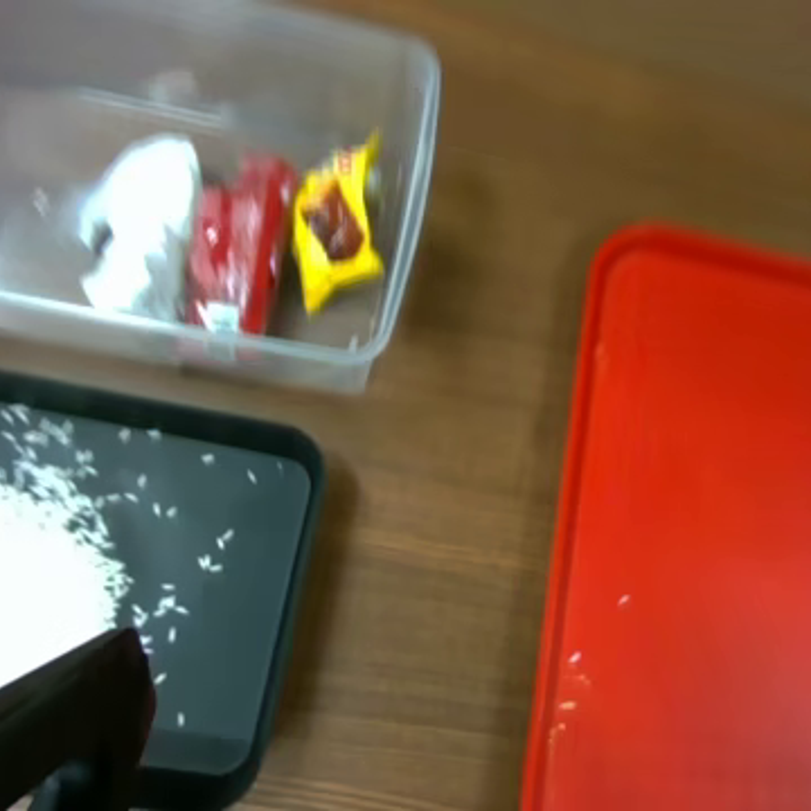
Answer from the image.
how far is the black tray at x=201, y=762 off the gripper line vertically in the hand cam
Spell it out.
Answer:
down: twenty-five centimetres
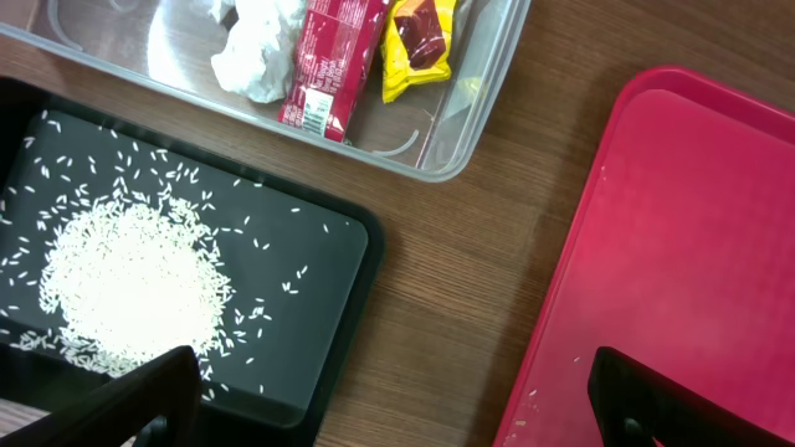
how far is the yellow wrapper at x=417, y=37 off the gripper line vertically in the hand cam
Spell it out.
Answer:
up: seven centimetres
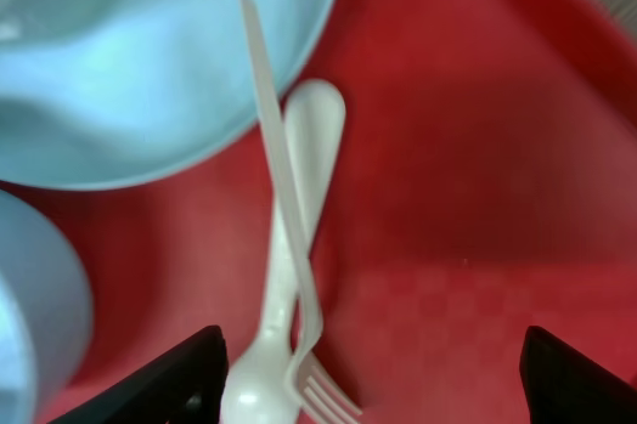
how far is the light blue plate at x=122, y=102 off the gripper line vertically in the hand cam
Spell it out.
Answer:
up: four centimetres
